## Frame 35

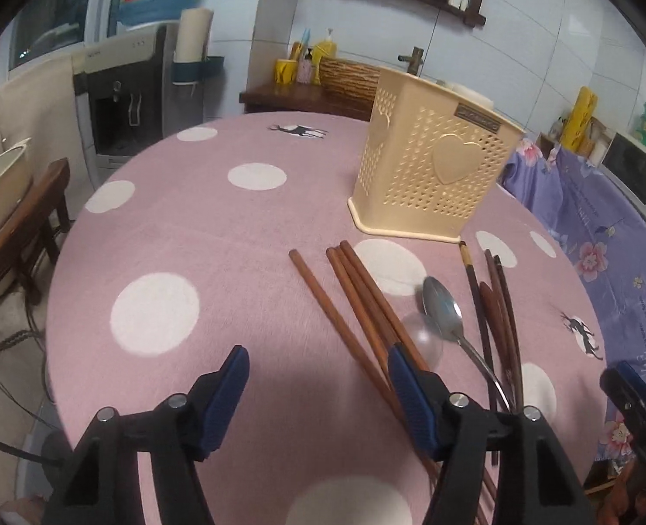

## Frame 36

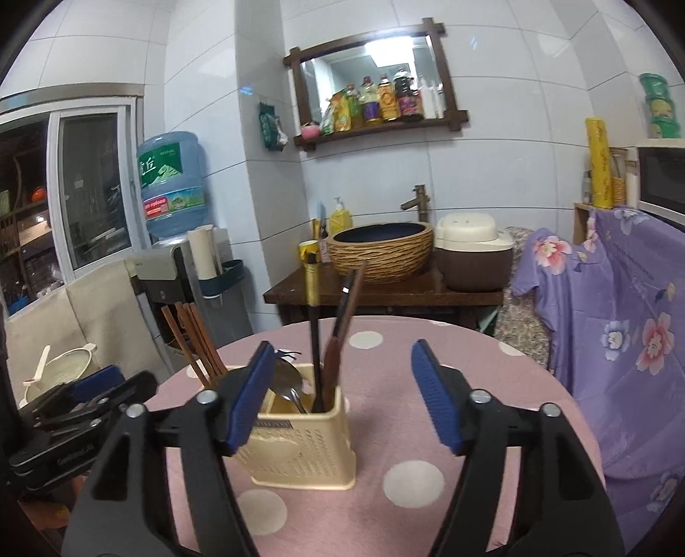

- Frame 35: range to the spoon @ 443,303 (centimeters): 19
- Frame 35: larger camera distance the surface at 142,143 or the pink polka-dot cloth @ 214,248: surface at 142,143
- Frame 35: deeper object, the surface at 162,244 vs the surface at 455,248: surface at 455,248
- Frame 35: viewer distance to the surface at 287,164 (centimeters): 34
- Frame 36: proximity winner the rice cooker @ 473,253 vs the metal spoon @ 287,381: metal spoon
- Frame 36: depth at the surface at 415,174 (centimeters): 104
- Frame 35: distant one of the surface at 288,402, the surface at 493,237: surface at 493,237
